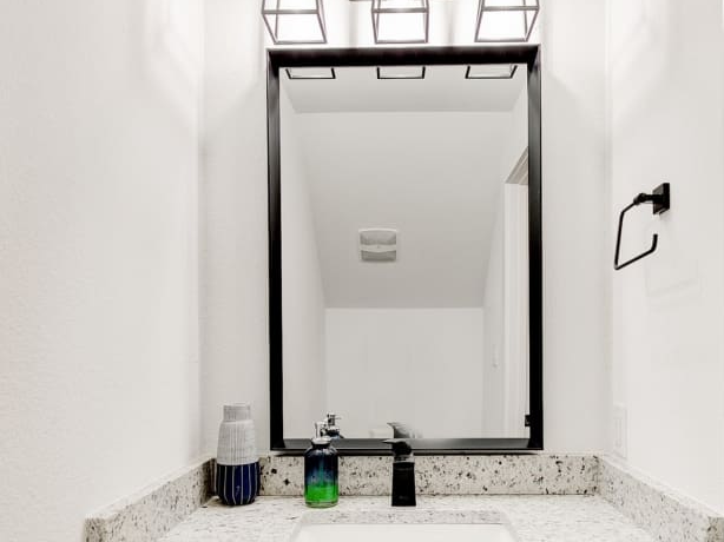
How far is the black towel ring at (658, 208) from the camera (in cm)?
122.1
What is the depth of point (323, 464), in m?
1.442
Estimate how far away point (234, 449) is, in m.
1.450
